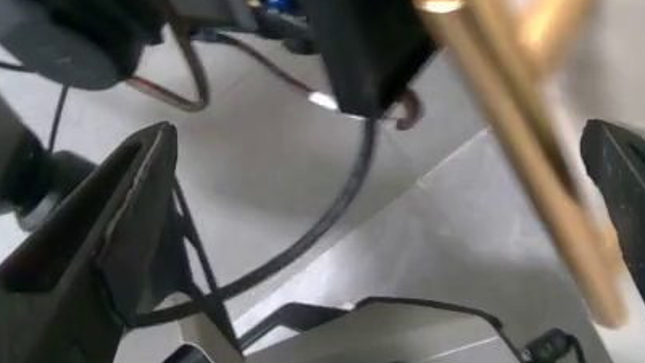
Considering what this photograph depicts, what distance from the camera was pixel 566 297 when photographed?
0.723m

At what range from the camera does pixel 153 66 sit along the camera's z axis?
659mm

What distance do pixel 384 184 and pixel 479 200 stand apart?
0.531 feet

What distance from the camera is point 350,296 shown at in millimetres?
939

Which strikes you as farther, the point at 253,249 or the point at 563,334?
the point at 253,249

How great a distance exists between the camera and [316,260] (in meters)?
1.016

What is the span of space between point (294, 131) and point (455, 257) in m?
0.327

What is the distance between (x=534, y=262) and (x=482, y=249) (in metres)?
0.083

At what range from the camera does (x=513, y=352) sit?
0.556 metres

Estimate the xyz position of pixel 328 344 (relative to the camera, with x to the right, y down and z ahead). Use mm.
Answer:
(7, 195, 647)

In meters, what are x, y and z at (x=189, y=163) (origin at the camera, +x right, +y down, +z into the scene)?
(-0.189, -0.026, 0.759)

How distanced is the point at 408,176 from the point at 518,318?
0.294 metres

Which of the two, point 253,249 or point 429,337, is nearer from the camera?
point 429,337

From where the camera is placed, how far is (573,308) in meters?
0.712

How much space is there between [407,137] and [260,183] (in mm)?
248

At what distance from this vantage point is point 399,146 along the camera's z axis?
86.2cm

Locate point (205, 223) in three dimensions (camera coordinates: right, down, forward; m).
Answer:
(-0.184, 0.065, 0.850)

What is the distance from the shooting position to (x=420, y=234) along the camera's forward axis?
35.57 inches

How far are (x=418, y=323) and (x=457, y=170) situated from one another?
0.372 meters

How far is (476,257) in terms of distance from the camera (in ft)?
2.698
